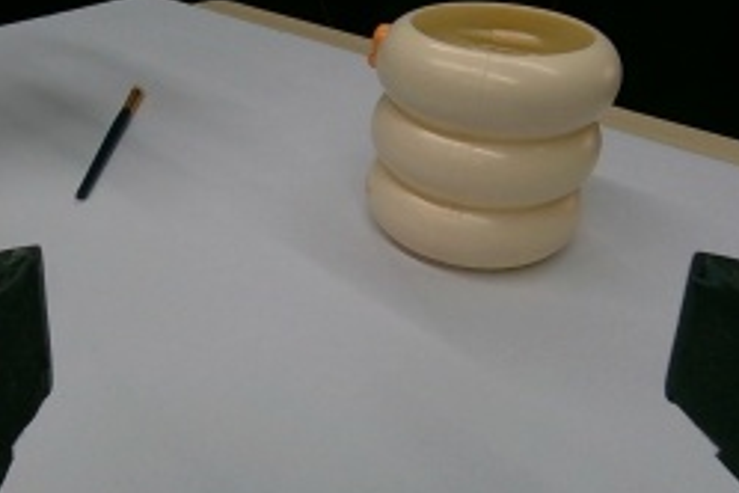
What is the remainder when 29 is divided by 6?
The remainder is 5.
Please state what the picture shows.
The picture shows a cream-coloured container and a thin dark implement on a light surface, viewed from between the jaws of a gripper.
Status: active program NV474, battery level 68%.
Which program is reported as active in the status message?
Program NV474.
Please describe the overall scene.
A glossy, open-topped container with bulging sides stands on a pale surface, with a slender dark object lying to its left. The dark jaws of a gripper are visible at the left and right edges, and the background beyond the surface is dark.
From this vantage point, how far off is the brush at x=108, y=144?
It's roughly 396 mm from the lens.
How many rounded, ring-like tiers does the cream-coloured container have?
The container has three rounded tiers.
